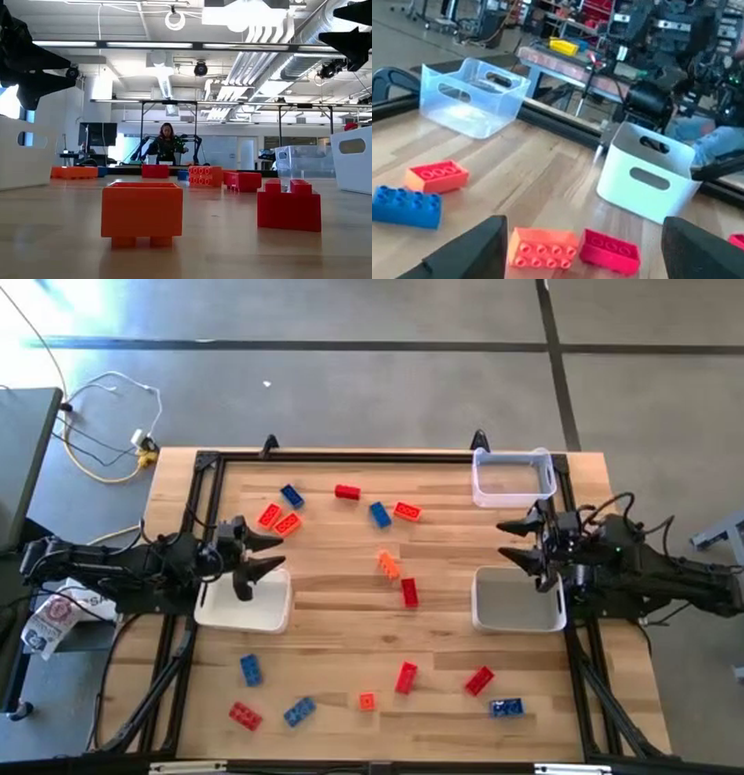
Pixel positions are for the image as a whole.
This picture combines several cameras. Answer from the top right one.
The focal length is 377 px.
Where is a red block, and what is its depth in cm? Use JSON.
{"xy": [610, 251], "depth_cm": 40.1}
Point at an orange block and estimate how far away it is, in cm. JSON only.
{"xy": [541, 249], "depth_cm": 36.1}
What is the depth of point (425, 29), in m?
4.363
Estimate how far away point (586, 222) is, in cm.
48.2
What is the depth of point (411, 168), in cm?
41.5
